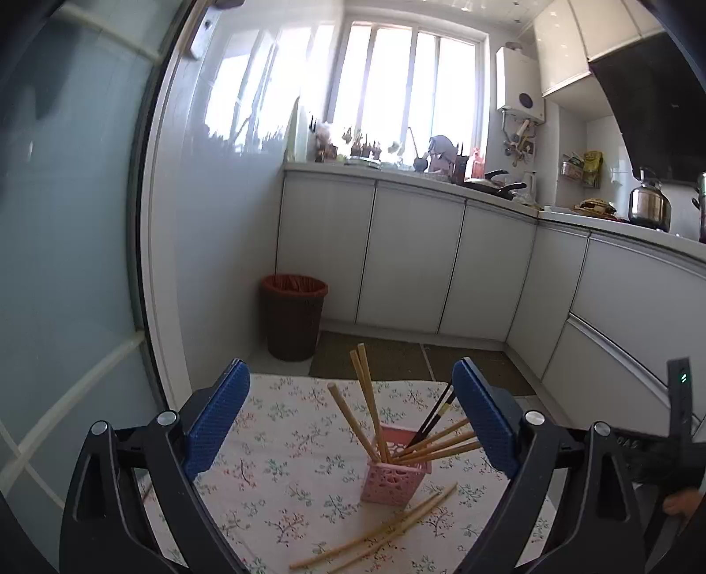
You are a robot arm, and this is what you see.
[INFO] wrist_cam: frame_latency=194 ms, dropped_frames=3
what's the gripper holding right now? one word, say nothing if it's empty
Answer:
Nothing
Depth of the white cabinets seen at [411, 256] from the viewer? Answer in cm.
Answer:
Roughly 115.8 centimeters.
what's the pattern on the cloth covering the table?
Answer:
It has small sprigs and flowers printed on a pale background.
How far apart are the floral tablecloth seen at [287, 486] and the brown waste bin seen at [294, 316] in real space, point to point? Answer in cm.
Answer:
Best guess: 70.3 centimeters.
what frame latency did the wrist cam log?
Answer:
The logged frame latency was 194 ms.
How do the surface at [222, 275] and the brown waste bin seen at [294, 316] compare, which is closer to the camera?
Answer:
The surface at [222, 275] is nearer.
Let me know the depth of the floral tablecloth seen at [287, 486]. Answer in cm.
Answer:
About 29.8 centimeters from the camera.
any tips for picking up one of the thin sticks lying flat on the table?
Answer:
Close the jaws gently across the middle of one stick so it doesn't roll or drag the other along.
